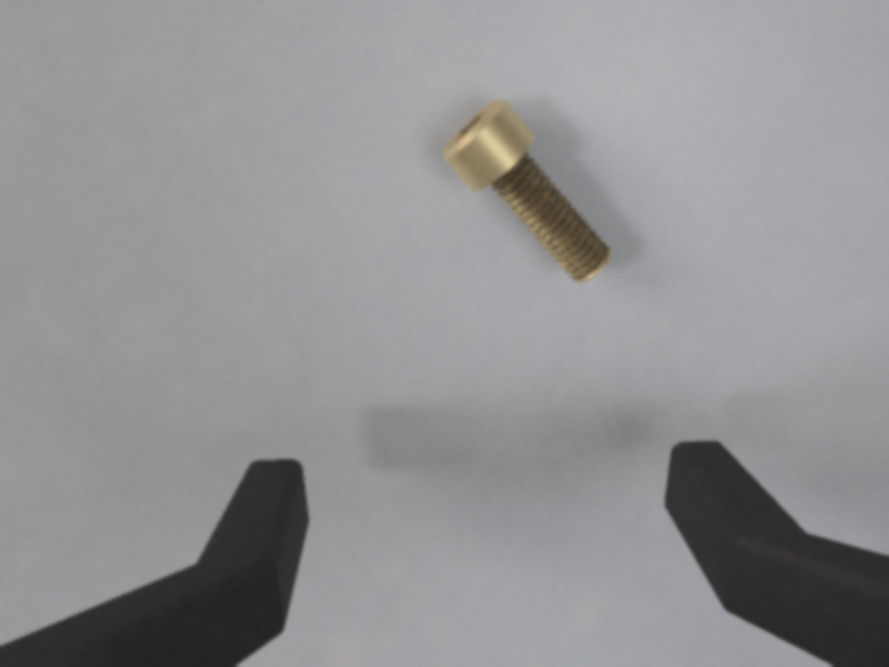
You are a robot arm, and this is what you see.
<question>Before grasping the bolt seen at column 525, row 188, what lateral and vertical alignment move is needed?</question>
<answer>Right by 0.5 cm and up by 4.8 cm.</answer>
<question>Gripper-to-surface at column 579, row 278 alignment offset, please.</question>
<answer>Right by 1.5 cm and up by 3.3 cm.</answer>
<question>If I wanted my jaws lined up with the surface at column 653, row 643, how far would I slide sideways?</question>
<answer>Right by 4.1 cm.</answer>
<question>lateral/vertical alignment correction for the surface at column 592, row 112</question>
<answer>Right by 1.7 cm and up by 5.8 cm.</answer>
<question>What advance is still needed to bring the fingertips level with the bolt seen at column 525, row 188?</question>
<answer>0.8 cm.</answer>
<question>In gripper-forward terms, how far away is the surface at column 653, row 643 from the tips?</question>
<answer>1.8 cm.</answer>
